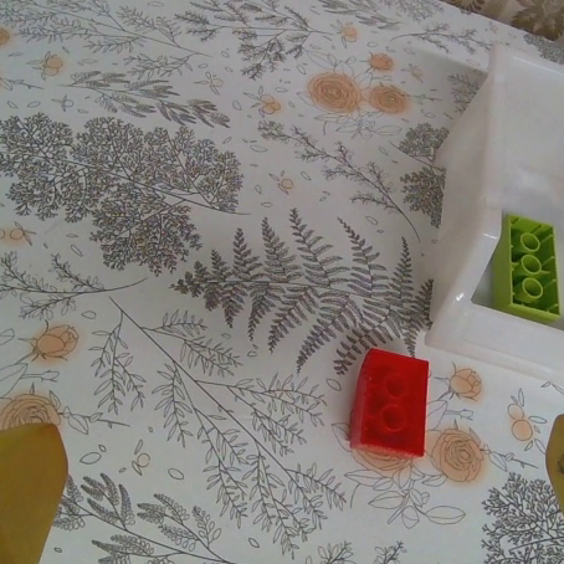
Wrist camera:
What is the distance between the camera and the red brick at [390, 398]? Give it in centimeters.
24.1 centimeters
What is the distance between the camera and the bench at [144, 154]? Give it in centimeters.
30.2 centimeters
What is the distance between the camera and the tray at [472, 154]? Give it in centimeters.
27.0 centimeters
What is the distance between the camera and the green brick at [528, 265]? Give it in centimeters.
29.7 centimeters
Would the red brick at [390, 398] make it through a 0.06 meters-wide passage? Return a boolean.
True
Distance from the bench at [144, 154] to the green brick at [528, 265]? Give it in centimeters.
24.8 centimeters
